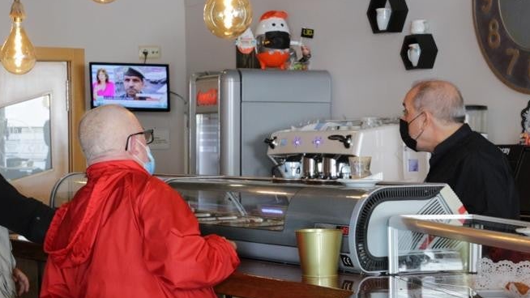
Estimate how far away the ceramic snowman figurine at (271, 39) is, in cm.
687.9
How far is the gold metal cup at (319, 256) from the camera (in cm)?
305.7
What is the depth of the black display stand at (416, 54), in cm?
601.2
